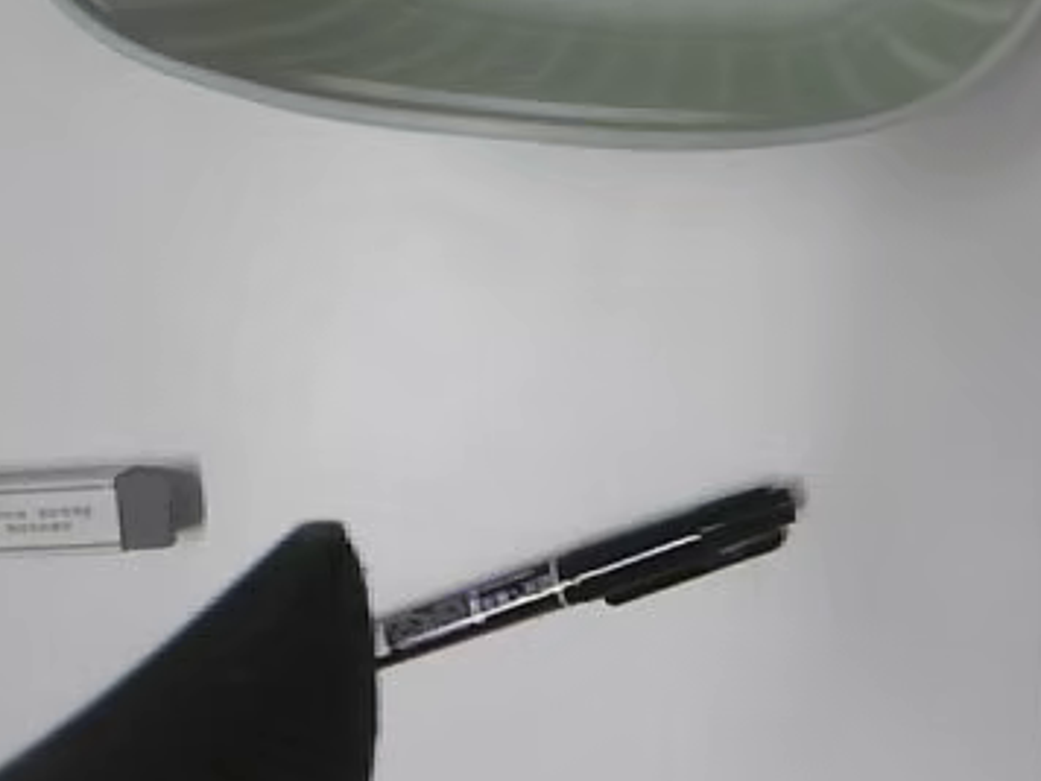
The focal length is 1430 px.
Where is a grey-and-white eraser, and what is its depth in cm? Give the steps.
Position in the image: (71, 507)
Opposite edges: (39, 471), (42, 550)
Span in pixels = sqrt((42 - 39)**2 + (550 - 471)**2) = 79 px
Real span ~ 1.6 cm
Depth = focal length * real span / span in pixels = 1430 * 1.6 / 79 = 29.0 cm
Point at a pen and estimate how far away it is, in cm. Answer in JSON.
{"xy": [656, 557], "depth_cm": 29.1}
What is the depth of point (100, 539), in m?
0.289
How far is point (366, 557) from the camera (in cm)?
29.9
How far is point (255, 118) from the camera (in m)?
0.283
